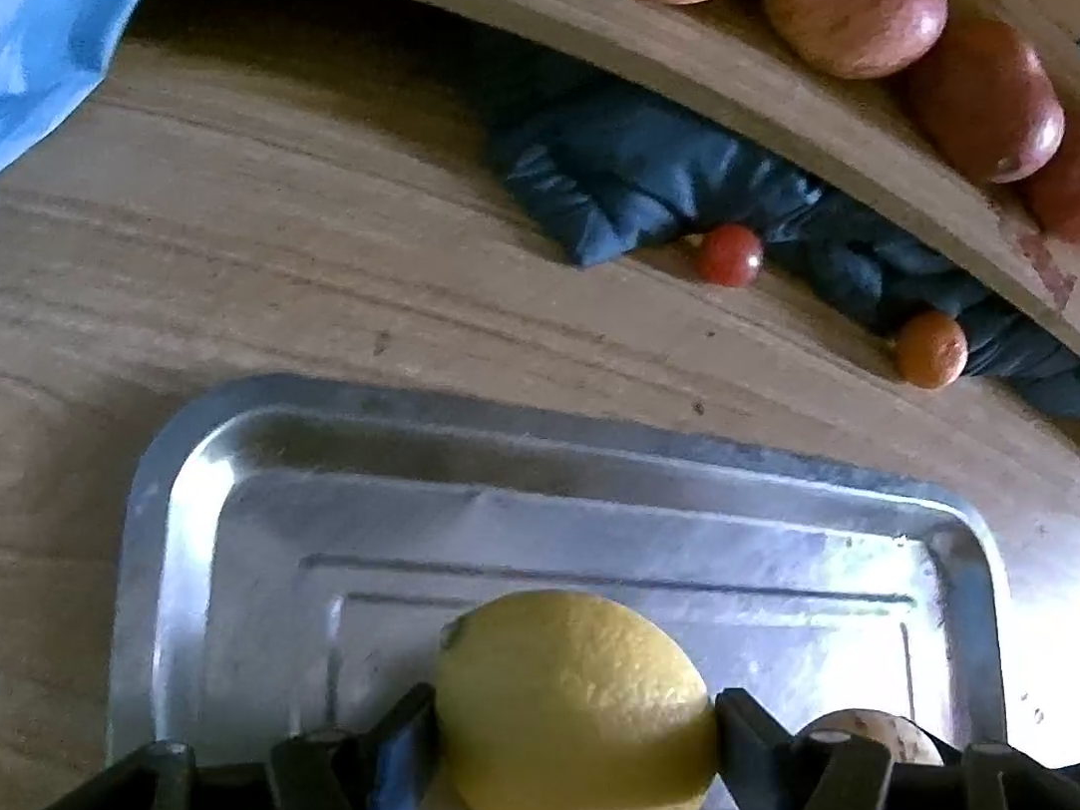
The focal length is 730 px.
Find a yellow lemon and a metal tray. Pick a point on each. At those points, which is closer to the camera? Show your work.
Yellow lemon: pixel (577, 727), depth ≈ 12.3 cm
Metal tray: pixel (253, 493), depth ≈ 17.8 cm
Comparison: 12.3 < 17.8
Closer to the camera: yellow lemon
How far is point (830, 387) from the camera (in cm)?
27.5
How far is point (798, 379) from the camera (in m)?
0.269
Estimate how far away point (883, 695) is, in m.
0.245
